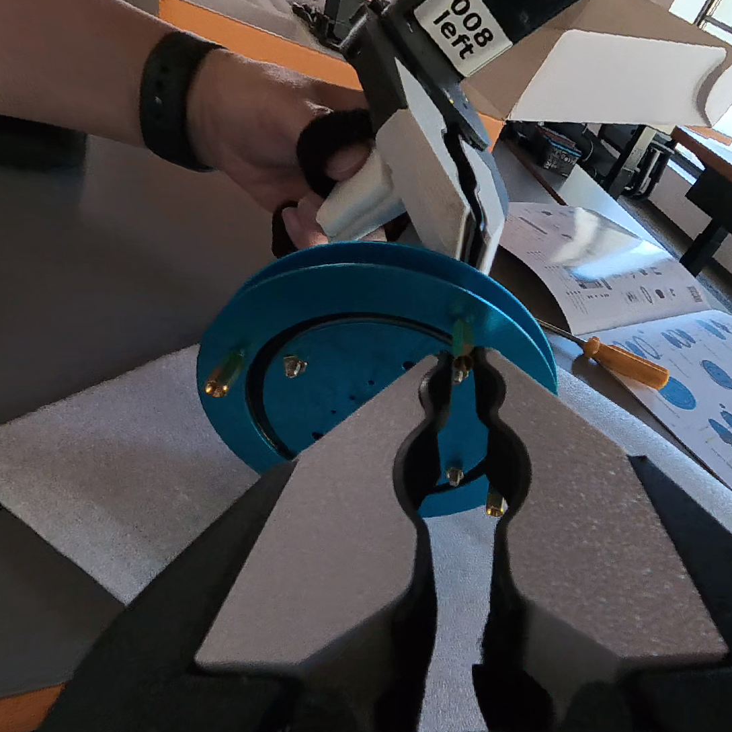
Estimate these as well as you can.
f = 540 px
(1) From where the camera stands, is point 13,128 or point 536,292 closer?
Solution: point 13,128
(2) is point 21,524 nearer to camera compared to point 393,580
Yes or no?
Solution: no
(3) Who is nearer to the camera, point 249,216 or point 691,303?
Solution: point 249,216
(4) does point 125,585 sit further than 0.33 meters away from the lens
Yes or no?
Solution: no
